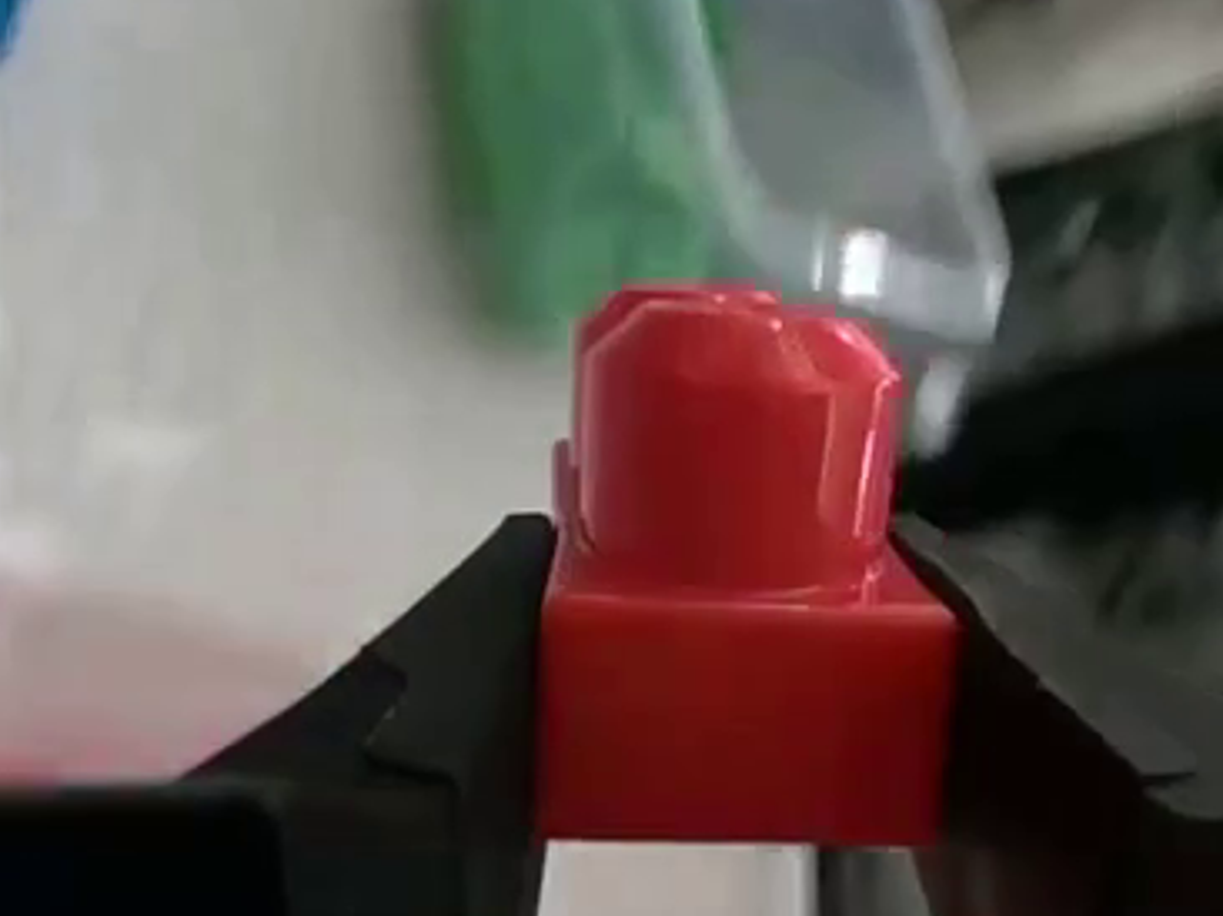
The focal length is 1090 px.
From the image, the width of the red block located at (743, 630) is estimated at 2.9cm.
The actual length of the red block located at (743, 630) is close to 4.2cm.
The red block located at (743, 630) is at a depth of 8.0cm.
